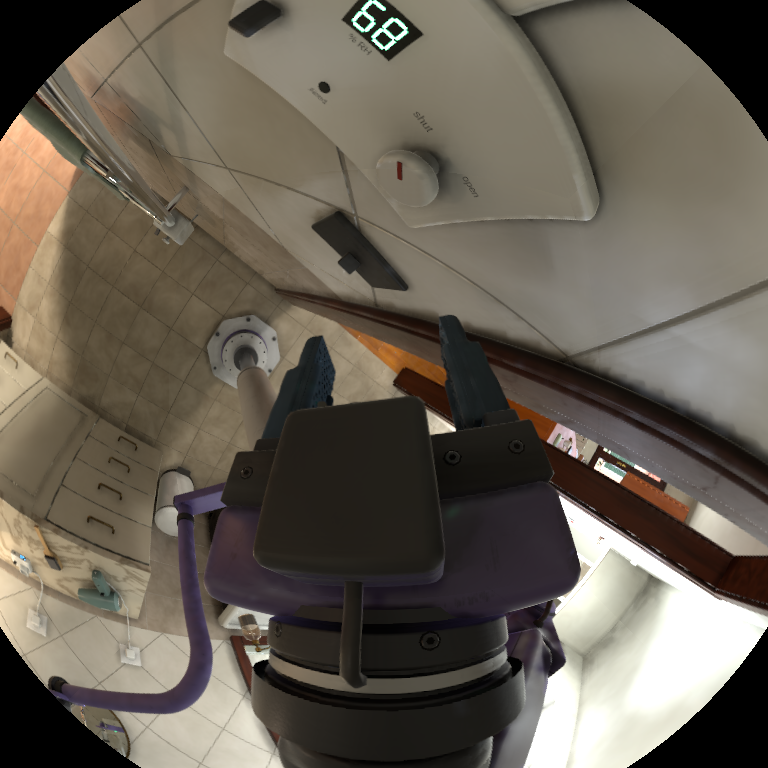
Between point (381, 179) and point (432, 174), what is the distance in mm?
25

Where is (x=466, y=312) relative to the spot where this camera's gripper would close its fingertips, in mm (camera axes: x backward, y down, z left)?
(-107, -50, -84)

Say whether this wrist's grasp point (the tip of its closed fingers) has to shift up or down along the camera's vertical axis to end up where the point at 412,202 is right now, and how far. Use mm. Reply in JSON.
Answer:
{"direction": "up", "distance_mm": 58}

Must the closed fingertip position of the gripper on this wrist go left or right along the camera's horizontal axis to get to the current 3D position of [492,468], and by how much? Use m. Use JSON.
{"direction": "right", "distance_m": 0.027}

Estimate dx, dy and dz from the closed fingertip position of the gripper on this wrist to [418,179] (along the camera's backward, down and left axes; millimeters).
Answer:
(70, -59, -14)

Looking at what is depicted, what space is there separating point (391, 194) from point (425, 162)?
26mm

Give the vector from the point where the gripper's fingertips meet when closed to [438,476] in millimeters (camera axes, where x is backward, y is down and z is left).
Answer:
(92, 45, -14)

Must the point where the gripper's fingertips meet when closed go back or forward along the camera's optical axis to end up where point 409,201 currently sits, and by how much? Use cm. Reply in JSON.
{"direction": "back", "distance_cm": 5.3}

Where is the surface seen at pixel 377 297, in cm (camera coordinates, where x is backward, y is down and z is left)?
(-41.1, -13.4, 1.0)

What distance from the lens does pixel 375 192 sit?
6.71 inches

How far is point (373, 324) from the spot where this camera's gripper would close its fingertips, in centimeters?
34.5

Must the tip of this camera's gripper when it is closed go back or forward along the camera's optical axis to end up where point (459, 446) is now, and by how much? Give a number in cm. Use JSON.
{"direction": "back", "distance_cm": 8.7}

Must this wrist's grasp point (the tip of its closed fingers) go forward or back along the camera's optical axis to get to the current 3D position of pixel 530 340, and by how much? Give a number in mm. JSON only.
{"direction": "forward", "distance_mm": 65}

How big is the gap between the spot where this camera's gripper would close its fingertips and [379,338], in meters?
0.459

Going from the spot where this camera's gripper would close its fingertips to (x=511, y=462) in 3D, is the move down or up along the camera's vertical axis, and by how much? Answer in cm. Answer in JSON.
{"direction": "down", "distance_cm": 4.2}

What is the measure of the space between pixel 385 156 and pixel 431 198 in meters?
0.027

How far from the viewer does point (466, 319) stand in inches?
10.96

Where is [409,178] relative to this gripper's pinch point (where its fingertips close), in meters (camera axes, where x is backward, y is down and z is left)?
(0.068, -0.061, -0.010)

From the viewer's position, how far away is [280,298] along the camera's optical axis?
1254mm

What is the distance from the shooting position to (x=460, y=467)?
6.5 centimetres
